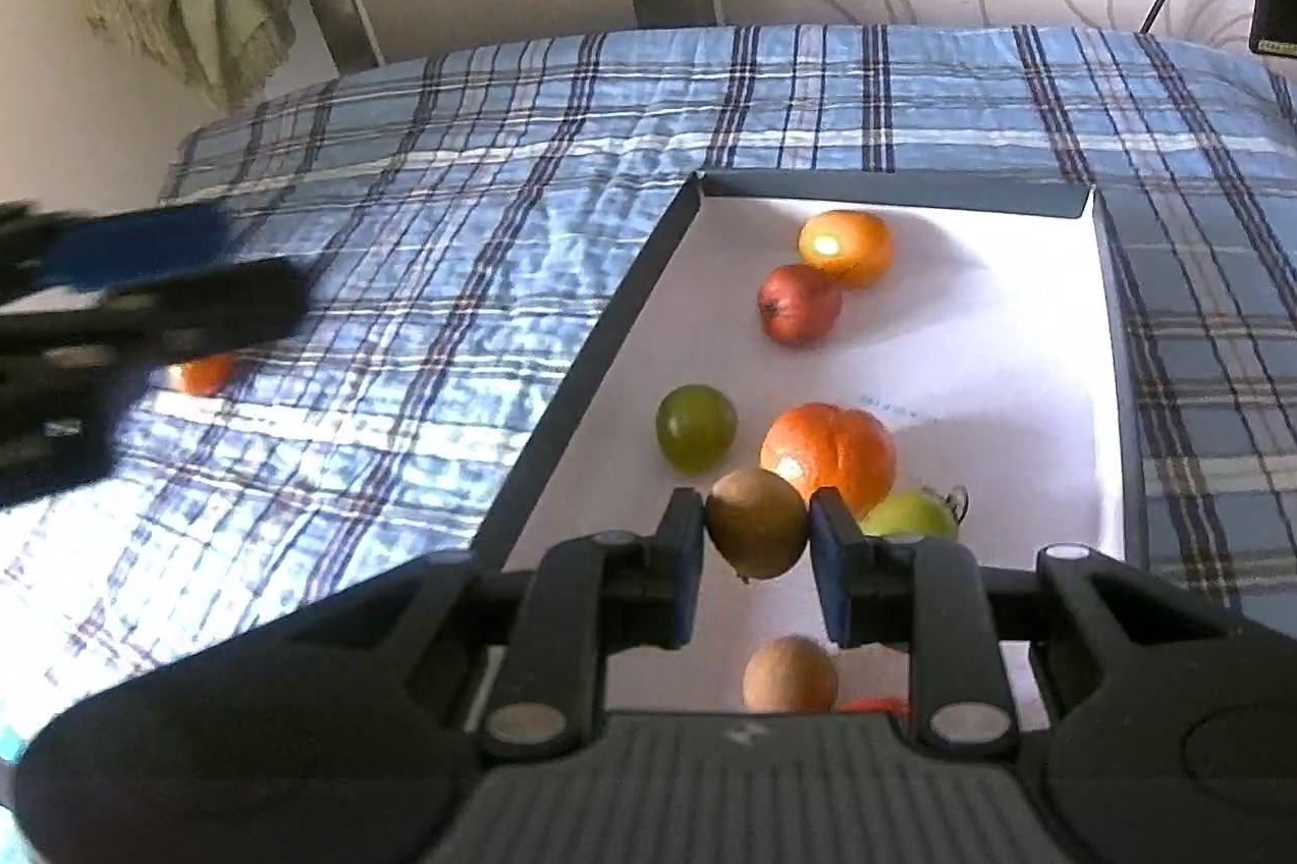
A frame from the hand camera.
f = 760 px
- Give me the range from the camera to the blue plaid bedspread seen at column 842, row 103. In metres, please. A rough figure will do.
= 0.44
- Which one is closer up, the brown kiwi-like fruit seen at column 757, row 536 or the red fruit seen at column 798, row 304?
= brown kiwi-like fruit
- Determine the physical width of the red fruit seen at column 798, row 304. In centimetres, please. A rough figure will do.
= 3
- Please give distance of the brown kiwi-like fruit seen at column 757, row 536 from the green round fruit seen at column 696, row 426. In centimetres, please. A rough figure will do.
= 12
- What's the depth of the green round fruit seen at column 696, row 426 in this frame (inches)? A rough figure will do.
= 10
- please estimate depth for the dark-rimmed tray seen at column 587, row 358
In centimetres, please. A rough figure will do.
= 25
